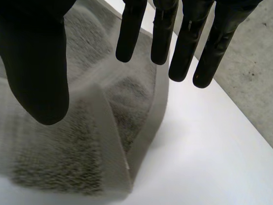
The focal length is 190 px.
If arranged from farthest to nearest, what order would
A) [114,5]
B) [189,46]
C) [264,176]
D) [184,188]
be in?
[114,5] > [264,176] > [184,188] > [189,46]

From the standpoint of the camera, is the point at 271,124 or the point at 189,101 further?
the point at 271,124

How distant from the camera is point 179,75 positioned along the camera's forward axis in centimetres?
14.3

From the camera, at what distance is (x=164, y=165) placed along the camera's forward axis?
21.9 cm

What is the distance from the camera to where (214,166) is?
26.7 centimetres

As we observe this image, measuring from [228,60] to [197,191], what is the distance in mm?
411

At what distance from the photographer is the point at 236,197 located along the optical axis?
250 mm

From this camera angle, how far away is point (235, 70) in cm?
51.1

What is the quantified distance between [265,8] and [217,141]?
358 millimetres

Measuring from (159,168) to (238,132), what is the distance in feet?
0.864

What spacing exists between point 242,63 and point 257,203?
1.146 feet

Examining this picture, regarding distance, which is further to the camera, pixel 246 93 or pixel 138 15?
pixel 246 93

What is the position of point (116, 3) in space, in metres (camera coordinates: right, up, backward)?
(-0.047, 0.233, -0.454)

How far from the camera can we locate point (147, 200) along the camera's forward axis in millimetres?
179

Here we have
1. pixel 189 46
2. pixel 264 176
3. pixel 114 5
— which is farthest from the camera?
pixel 114 5

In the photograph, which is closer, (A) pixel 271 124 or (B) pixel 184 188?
(B) pixel 184 188

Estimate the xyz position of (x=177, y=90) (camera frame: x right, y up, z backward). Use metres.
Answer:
(0.074, 0.021, -0.353)

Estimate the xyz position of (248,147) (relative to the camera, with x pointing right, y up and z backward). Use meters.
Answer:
(0.217, -0.088, -0.376)

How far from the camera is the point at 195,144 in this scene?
27.9cm

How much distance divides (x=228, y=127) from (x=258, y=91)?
0.576 ft

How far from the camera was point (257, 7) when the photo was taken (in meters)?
0.469

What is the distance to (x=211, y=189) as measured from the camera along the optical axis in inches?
9.16

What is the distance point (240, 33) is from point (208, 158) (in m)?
0.376
